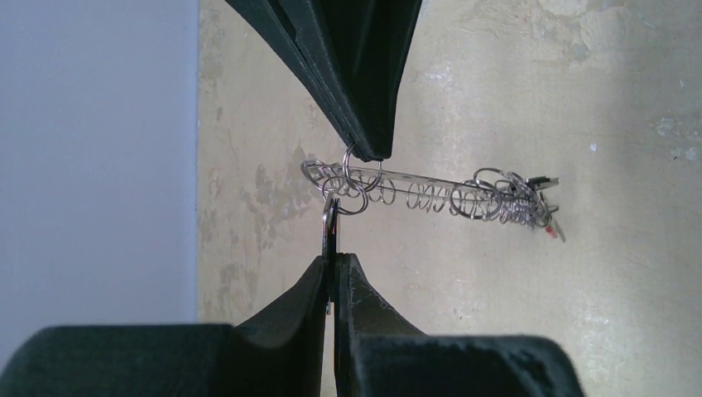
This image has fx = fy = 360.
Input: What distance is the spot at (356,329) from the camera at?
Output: I'd say 8 centimetres.
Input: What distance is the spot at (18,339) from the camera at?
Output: I'd say 48 centimetres.
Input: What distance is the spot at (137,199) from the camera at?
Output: I'd say 60 centimetres.
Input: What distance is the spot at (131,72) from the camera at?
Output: I'd say 60 centimetres.
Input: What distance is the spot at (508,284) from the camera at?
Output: I'd say 32 centimetres.
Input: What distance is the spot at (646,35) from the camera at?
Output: I'd say 27 centimetres.
